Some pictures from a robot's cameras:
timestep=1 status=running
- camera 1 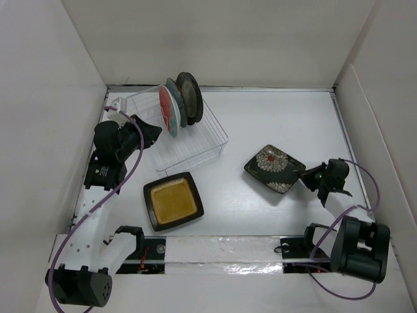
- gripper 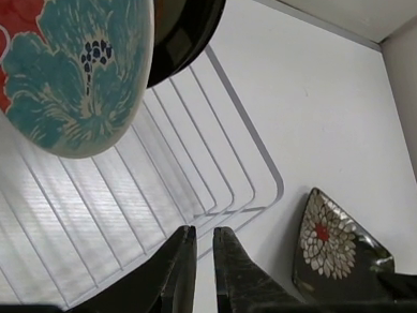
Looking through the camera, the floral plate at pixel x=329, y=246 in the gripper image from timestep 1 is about 23.0 inches away.
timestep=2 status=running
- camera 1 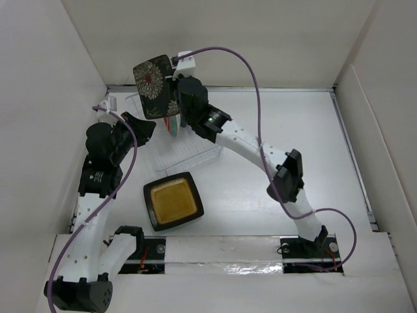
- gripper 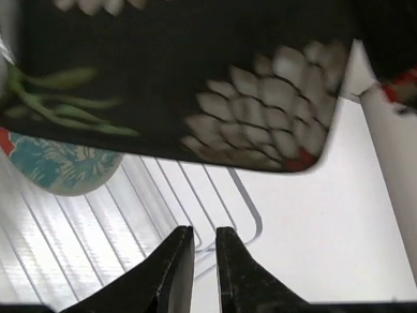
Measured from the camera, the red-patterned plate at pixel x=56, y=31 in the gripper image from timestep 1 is 12.8 inches away.
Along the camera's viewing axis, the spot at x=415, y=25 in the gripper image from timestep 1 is 36.4 inches out.
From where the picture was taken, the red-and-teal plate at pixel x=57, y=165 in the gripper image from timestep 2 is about 15.1 inches away.
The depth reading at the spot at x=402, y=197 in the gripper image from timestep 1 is 31.1 inches.
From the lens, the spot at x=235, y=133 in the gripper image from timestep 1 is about 22.6 inches away.
